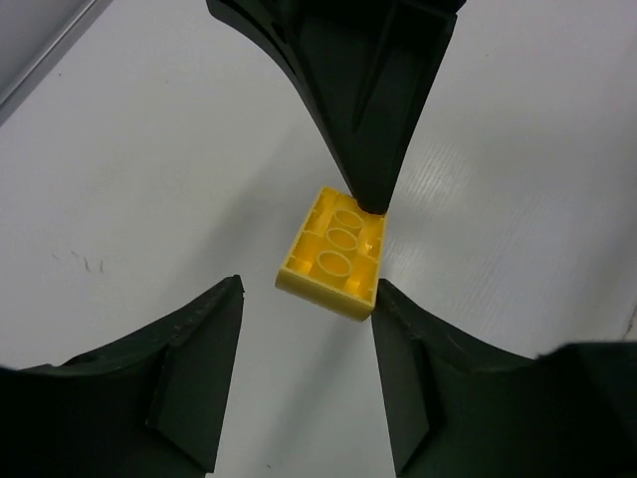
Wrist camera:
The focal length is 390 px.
- Which side of the fingers is the yellow lego on, and how far over, in cm? No need to be exact.
- 1 cm right.
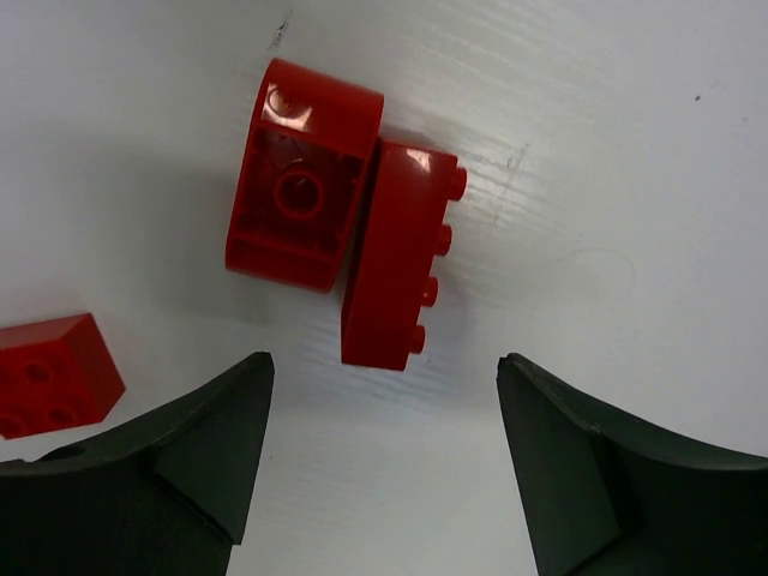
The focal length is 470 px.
- Which side of the fingers is the red lego near (60, 378) on, and how far over, in cm? No need to be exact.
- 10 cm left.
